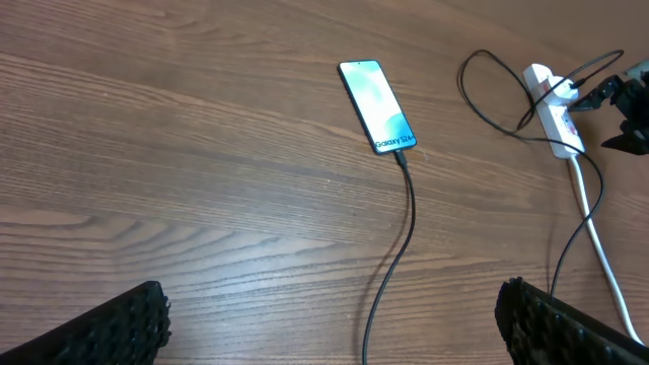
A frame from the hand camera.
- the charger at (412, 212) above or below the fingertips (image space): above
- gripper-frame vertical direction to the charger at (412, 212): down
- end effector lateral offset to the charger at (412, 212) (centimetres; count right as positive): 12
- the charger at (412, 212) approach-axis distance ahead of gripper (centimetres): 31
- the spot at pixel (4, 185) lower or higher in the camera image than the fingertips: higher
